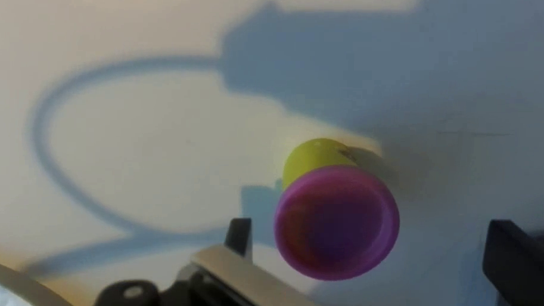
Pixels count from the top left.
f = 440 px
### How much distance separates the camera from point (409, 33)?
About 194 mm.

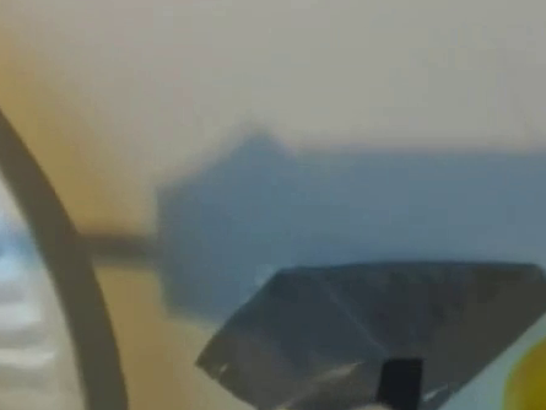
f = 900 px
### How much distance separates the camera from point (47, 114)?
About 184 mm.

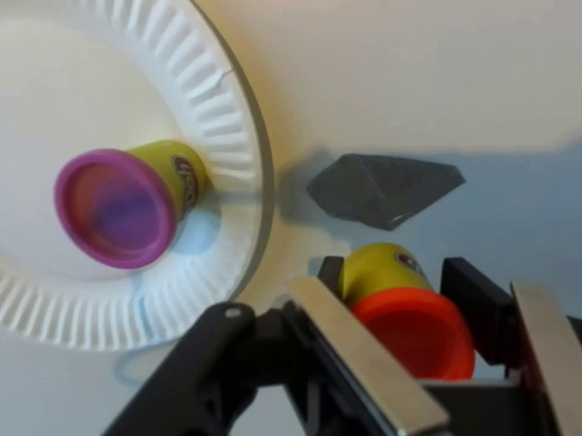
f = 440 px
### How much distance separates the camera from point (51, 322)?
About 274 mm.

